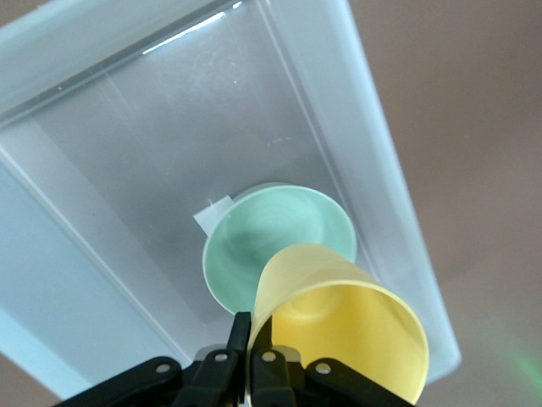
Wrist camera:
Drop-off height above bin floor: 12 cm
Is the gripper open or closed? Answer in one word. Closed
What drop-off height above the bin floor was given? The drop-off height given is 12 cm.
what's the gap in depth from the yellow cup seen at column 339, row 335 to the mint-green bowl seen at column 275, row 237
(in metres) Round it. Around 0.10 metres, I think.
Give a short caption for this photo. Gripper holding a yellow cup over a clear bin
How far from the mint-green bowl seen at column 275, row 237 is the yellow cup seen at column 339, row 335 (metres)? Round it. Straight line: 0.12 metres.
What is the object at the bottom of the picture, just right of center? A yellow cup
